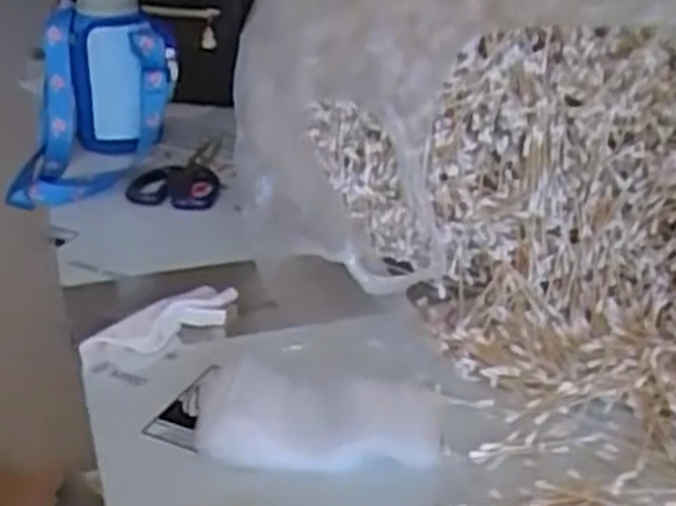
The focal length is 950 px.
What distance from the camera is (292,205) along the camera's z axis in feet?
2.50

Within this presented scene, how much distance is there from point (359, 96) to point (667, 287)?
0.30m

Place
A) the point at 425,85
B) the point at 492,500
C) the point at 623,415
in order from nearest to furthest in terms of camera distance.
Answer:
the point at 492,500 < the point at 623,415 < the point at 425,85

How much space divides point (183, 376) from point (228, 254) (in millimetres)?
195

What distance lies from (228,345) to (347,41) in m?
0.27

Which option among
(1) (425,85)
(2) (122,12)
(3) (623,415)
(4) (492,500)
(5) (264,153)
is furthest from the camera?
(2) (122,12)

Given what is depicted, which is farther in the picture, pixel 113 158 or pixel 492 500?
pixel 113 158

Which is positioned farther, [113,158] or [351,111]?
[113,158]

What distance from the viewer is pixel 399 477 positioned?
62.3 cm

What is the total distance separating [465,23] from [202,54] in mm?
501

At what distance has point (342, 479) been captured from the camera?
0.63 metres

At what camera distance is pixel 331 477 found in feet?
2.06

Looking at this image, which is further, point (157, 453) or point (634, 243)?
point (634, 243)

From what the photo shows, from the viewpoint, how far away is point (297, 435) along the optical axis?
0.65m

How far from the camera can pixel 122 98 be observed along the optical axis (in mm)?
1053

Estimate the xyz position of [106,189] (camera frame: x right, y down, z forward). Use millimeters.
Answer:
(-237, -65, 986)

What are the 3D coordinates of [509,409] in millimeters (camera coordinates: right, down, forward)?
(122, 112, 676)

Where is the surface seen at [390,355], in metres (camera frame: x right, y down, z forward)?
(0.040, 0.078, 0.727)

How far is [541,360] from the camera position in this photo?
0.71 m

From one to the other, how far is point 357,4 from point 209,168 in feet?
1.02

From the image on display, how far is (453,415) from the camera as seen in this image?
2.211 ft

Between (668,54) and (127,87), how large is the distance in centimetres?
57.1

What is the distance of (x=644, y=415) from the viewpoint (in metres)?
0.67
